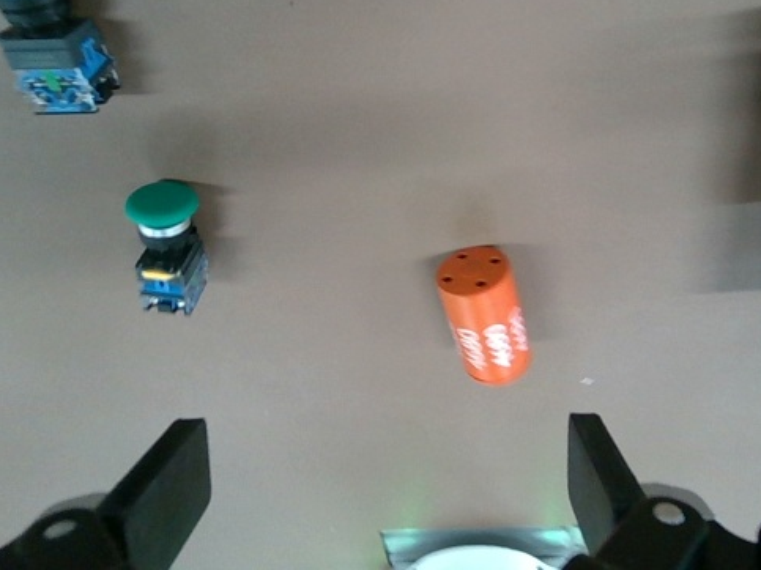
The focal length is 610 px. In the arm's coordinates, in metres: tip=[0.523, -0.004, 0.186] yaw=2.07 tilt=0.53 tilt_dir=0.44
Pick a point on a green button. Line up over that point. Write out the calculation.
Green button: at (164, 203)
Going straight down, the gripper lands at: (422, 102)
Gap right in the picture ≈ -0.146 m
Gap up in the picture ≈ -0.053 m
Picture right, in the arm's axes = (cos(yaw), sin(yaw)) = (cos(2.07), sin(2.07)) = (-0.479, 0.878)
Picture up, in the arm's axes = (-sin(yaw), cos(yaw)) = (-0.878, -0.479)
Move = gap right × picture right + gap up × picture up = -0.146 × (-0.479, 0.878) + (-0.053) × (-0.878, -0.479) = (0.116, -0.103) m
Target = tip + move = (0.523, -0.004) + (0.116, -0.103) = (0.639, -0.107) m
Distance to move = √(0.116² + (-0.103)²) = 0.155 m
Lined up to begin with (within 0.02 m)? 0.155 ≥ 0.02, so no
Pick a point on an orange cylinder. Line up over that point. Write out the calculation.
Orange cylinder: at (476, 282)
Going straight down, the gripper lands at: (422, 102)
Gap right in the picture ≈ 0.031 m
Gap up in the picture ≈ -0.098 m
Picture right, in the arm's axes = (cos(yaw), sin(yaw)) = (cos(2.07), sin(2.07)) = (-0.479, 0.878)
Picture up, in the arm's axes = (-sin(yaw), cos(yaw)) = (-0.878, -0.479)
Move = gap right × picture right + gap up × picture up = 0.031 × (-0.479, 0.878) + (-0.098) × (-0.878, -0.479) = (0.071, 0.074) m
Target = tip + move = (0.523, -0.004) + (0.071, 0.074) = (0.594, 0.070) m
Distance to move = √(0.071² + 0.074²) = 0.103 m
Lined up to begin with (within 0.02 m)? 0.103 ≥ 0.02, so no
